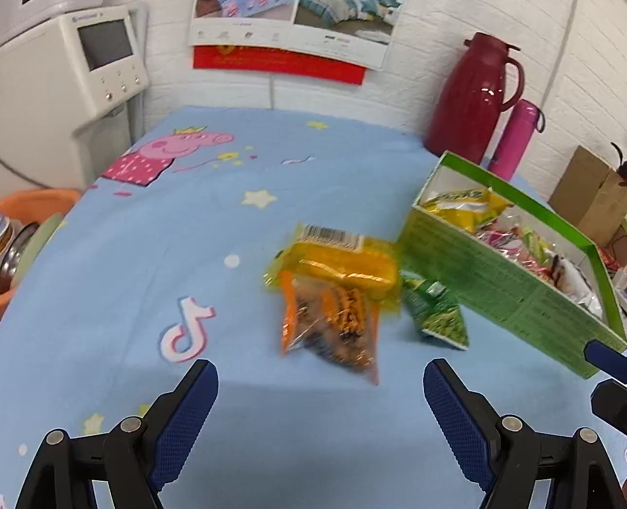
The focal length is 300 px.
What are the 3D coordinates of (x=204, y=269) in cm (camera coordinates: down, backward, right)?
(1.2, -24.2, -9.2)

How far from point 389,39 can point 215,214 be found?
495mm

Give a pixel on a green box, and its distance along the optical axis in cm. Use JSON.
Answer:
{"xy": [509, 280], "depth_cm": 21.5}

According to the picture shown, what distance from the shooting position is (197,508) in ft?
0.366

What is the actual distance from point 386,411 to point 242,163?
346 mm

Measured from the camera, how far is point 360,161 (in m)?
0.451

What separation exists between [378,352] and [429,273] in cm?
9.5

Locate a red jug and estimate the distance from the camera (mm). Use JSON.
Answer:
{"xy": [478, 96], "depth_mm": 460}

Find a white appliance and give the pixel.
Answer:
[52, 100]

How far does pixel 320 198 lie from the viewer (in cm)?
34.9

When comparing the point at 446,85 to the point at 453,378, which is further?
the point at 446,85

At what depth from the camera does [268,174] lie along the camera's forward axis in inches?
14.81

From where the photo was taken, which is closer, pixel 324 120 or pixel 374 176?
pixel 374 176

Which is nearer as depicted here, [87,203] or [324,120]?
[87,203]

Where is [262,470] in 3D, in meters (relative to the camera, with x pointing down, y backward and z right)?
(0.122, -0.137, -0.030)

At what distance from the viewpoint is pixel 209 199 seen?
31.8 cm

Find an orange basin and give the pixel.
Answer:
[3, 251]

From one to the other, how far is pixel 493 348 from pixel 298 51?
0.592 meters

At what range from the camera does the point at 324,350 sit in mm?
192

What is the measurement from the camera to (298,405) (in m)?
0.171

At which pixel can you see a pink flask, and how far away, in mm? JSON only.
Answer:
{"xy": [517, 139], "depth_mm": 495}

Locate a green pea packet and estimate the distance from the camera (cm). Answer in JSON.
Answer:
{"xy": [439, 317], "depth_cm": 20.3}

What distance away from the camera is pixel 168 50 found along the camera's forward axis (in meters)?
0.477
